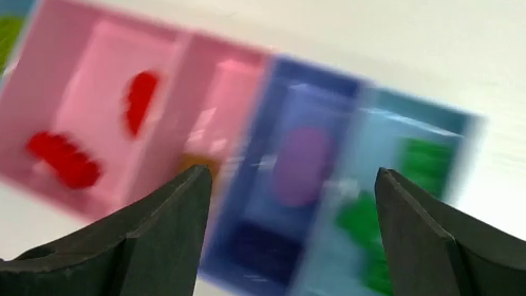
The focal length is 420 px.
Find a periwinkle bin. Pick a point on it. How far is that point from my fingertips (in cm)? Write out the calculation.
Where the fingertips would meet: pixel (289, 178), depth ≈ 14.9 cm
Periwinkle bin: pixel (252, 256), depth ≈ 34.2 cm
Ahead = object depth − fingertip depth = 34.2 − 14.9 = 19.3 cm
Right of the fingertips ≈ -3.4 cm
Down from the fingertips ≈ 9.2 cm
Total distance = √(ahead² + right² + down²) = √(19.3² + (-3.4)² + 9.2²) = 21.6 cm
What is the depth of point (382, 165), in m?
0.340
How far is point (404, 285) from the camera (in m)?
0.111
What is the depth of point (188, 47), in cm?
32.7
